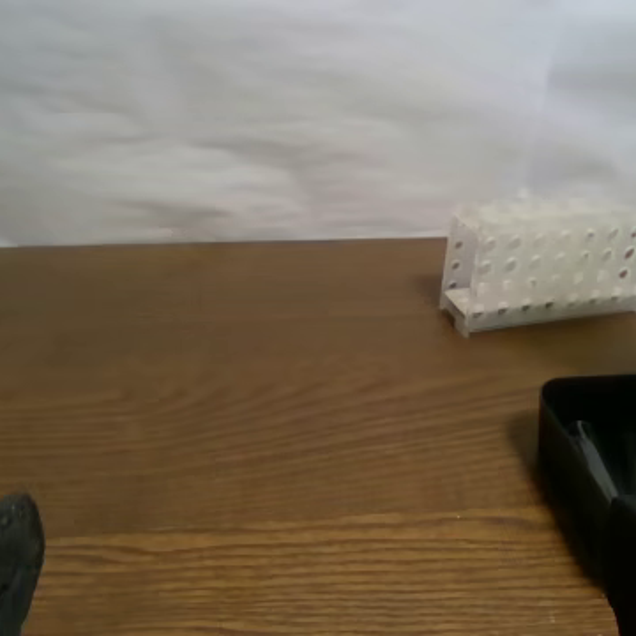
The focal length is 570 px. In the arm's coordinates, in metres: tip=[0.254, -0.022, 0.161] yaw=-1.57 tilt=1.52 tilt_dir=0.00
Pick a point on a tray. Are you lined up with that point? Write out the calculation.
Tray: at (589, 483)
Spot straight below the gripper: below the image
Gap right in the image ≈ 0.132 m
Gap up in the image ≈ 0.155 m
Image right, in the arm's axes = (cos(yaw), sin(yaw)) = (cos(-1.57), sin(-1.57)) = (0.001, -1.000)
Image up, in the arm's axes = (-sin(yaw), cos(yaw)) = (1.000, 0.001)
Move = gap right × image right + gap up × image up = 0.132 × (0.001, -1.000) + 0.155 × (1.000, 0.001) = (0.155, -0.132) m
Goal = tip + move = (0.254, -0.022) + (0.155, -0.132) = (0.409, -0.154) m
Length of the move = √(0.155² + (-0.132)²) = 0.204 m
Lined up (within 0.02 m)? 0.204 ≥ 0.02, so no
